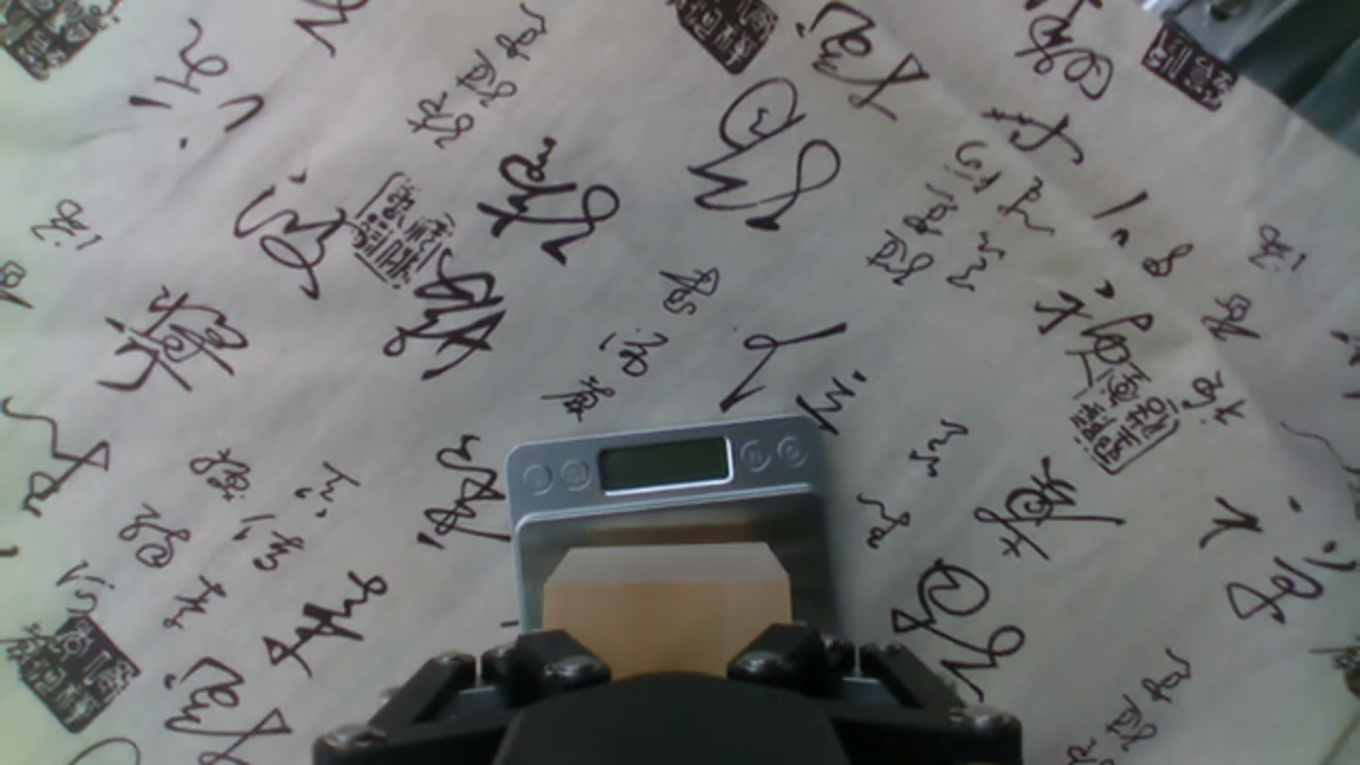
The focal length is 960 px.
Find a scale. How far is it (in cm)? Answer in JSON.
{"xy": [695, 485], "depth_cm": 31.0}
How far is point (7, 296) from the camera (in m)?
0.318
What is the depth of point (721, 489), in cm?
31.0
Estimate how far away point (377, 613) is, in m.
0.318
